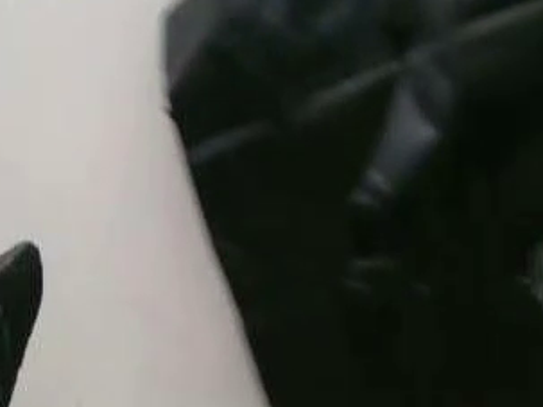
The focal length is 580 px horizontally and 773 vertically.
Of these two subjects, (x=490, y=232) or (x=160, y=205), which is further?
(x=160, y=205)

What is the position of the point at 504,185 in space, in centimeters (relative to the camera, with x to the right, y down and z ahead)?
(14.1, -0.7, 37.0)

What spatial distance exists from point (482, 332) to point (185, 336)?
28.0 centimetres

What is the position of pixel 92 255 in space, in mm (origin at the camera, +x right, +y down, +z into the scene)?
(-179, 39, 568)

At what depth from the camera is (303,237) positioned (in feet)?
1.524

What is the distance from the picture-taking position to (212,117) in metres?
0.450

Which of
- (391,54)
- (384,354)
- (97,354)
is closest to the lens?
(391,54)

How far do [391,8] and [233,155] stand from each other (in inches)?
5.71

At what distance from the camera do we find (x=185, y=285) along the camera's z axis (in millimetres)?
552

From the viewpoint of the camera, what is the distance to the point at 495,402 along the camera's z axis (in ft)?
1.409

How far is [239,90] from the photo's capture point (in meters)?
0.438

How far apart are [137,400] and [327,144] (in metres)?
0.322

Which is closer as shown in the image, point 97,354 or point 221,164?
point 221,164

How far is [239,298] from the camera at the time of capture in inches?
19.30

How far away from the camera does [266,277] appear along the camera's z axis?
48.1 centimetres

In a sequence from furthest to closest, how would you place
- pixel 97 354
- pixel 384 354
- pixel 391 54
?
pixel 97 354 → pixel 384 354 → pixel 391 54

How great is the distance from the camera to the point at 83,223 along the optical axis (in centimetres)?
56.0

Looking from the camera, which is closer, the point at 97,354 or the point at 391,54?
the point at 391,54

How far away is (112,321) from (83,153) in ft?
0.449

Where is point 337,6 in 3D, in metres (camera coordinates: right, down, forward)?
(0.042, -0.096, 0.393)

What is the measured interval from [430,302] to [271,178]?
5.36 inches

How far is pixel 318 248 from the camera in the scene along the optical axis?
46.5 centimetres

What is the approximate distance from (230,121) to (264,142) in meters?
0.029
